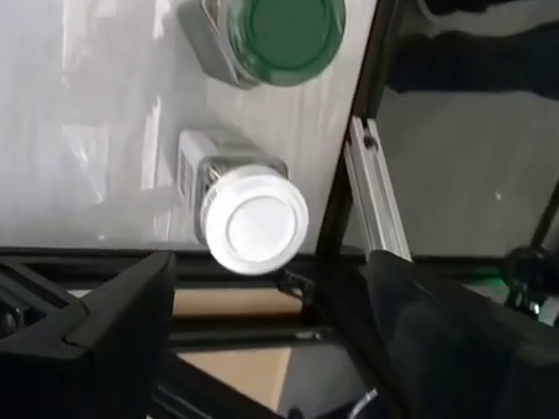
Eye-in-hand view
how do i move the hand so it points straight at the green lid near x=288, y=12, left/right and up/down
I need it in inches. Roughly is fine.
right 0 inches, then up 3 inches

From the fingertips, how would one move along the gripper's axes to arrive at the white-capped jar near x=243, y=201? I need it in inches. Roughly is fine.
left 0 inches, then up 0 inches, then forward 2 inches

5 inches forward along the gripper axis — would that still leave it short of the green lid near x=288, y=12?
nope

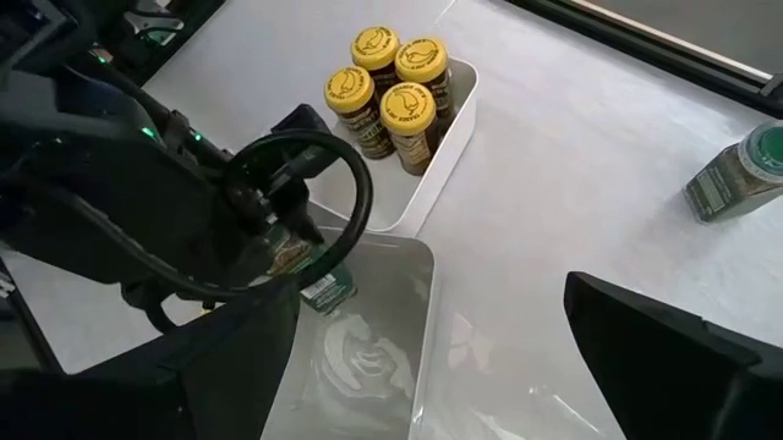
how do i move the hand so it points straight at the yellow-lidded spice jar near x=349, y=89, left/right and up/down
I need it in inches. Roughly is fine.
left 2 inches, then up 2 inches

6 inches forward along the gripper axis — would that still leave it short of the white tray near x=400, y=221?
yep

